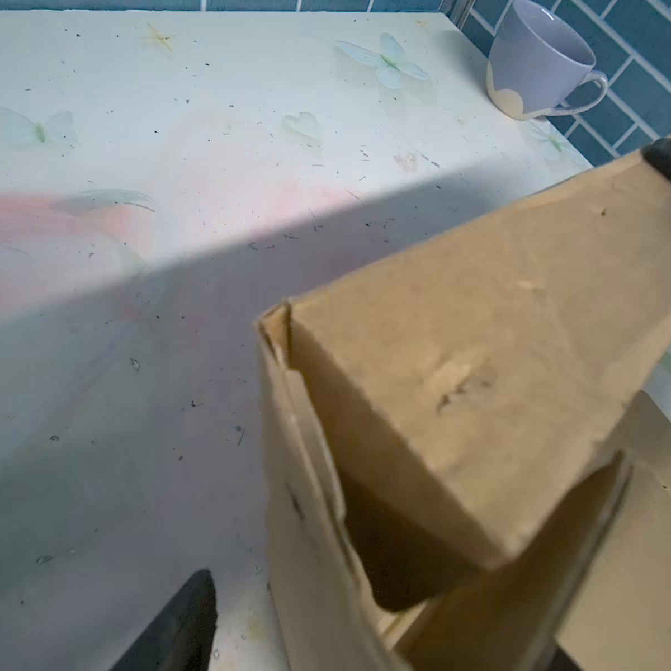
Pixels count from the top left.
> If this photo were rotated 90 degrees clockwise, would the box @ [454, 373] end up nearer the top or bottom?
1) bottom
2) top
1) bottom
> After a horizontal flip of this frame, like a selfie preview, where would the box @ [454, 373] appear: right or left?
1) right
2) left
2) left
